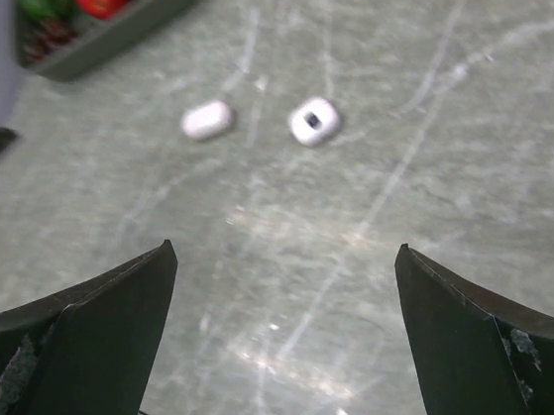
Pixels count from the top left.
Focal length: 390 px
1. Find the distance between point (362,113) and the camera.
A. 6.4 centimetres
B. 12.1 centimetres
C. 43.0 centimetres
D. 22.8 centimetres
C.
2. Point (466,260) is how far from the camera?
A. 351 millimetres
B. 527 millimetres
A.
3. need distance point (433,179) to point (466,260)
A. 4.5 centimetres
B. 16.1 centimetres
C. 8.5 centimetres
C.
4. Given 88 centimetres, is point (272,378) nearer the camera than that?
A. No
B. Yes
B.
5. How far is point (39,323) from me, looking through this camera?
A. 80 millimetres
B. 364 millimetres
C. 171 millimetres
A.
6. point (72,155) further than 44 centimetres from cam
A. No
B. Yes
B.
